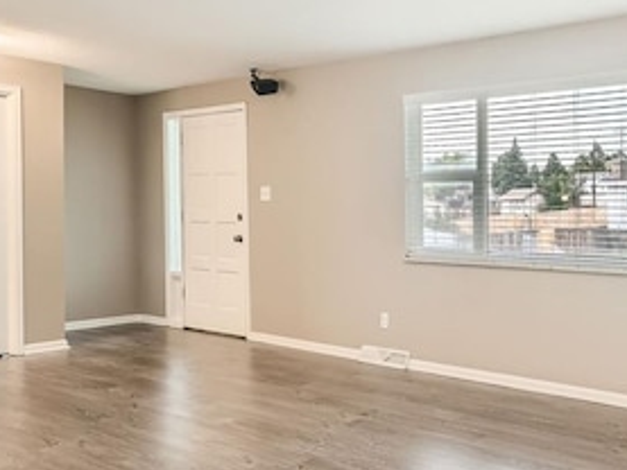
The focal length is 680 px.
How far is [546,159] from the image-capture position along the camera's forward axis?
14.4ft

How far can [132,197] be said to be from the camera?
311 inches

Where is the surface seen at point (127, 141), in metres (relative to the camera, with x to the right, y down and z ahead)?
(-1.92, -1.02, 7.84)

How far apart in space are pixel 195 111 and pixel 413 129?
268 centimetres

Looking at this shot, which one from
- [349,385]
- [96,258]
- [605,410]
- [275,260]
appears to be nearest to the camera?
[605,410]

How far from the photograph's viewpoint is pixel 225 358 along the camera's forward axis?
5826mm

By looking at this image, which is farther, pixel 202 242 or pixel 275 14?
pixel 202 242

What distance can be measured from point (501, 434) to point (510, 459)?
0.37m

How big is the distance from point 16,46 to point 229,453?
146 inches

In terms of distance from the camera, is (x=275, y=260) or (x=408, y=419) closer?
(x=408, y=419)

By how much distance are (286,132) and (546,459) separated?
3.78 m

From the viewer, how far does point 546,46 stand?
4.33 meters

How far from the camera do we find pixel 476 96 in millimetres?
4789

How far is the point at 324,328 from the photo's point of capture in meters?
5.88

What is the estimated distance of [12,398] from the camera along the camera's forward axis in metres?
4.85

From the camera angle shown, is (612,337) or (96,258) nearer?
(612,337)

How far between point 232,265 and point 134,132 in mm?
2107

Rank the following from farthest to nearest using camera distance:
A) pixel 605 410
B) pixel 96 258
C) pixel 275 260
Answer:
pixel 96 258
pixel 275 260
pixel 605 410

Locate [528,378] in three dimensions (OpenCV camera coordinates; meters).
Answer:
(1.46, 0.97, 4.47)

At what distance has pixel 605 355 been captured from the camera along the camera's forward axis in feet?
13.3

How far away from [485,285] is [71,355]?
11.6ft

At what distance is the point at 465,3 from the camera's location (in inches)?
152

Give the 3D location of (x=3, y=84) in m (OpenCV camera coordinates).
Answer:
(-2.43, -1.23, 6.06)
